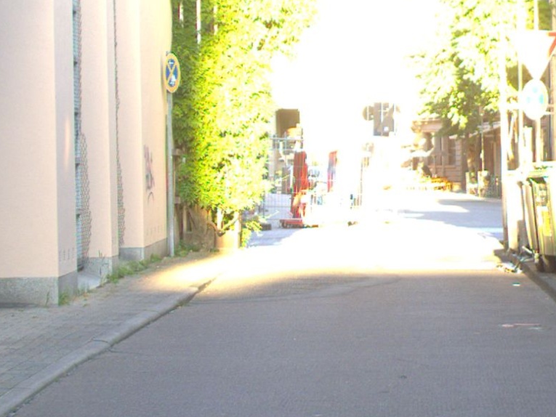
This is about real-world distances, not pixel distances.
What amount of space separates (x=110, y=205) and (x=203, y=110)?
32.9ft

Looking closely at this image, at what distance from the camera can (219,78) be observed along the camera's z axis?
40.3 meters

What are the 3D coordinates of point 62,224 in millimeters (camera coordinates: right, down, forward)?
(-2154, 166, 24995)

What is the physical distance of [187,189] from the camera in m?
38.2

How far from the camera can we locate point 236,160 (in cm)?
3999

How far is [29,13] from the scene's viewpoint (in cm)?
2495

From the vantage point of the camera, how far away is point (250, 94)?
132 ft

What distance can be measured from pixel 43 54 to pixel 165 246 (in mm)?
9928

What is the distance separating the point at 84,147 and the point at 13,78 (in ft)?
3.59

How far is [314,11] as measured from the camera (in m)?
40.9

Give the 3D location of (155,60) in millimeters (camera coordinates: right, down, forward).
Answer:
(-1690, -2038, 34541)

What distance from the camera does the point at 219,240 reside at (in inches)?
1582

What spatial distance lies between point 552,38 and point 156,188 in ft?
24.2

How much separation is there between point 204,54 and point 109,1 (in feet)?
33.6

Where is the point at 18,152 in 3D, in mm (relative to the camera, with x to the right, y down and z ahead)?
(-2586, -549, 24976)

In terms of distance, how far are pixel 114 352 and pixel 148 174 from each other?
50.8 feet

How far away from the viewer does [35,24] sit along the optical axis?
24.9 m

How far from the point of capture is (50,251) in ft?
81.9
